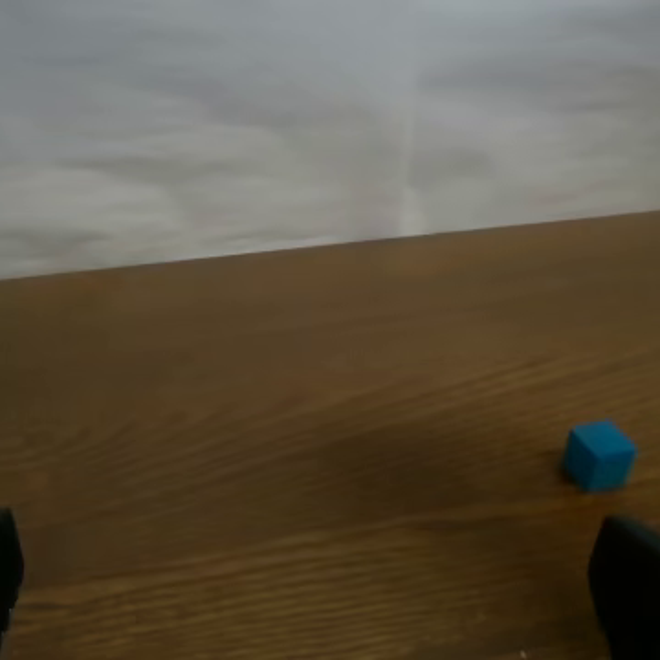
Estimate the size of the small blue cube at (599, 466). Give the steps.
Real size ~ 3.8 cm
Edge pixels: (599, 422), (599, 490)
Size in the image = 490 - 422 = 68 px
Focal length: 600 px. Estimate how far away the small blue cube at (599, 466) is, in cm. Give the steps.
Depth = focal length * real size / size in the image = 600 * 3.8 / 68 = 33.5 cm
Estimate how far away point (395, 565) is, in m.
0.30
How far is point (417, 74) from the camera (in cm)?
59.3
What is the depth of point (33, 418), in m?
0.41
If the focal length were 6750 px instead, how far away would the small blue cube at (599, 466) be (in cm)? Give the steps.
Depth = focal length * real size / size in the image = 6750 * 3.8 / 68 = 377.2 cm
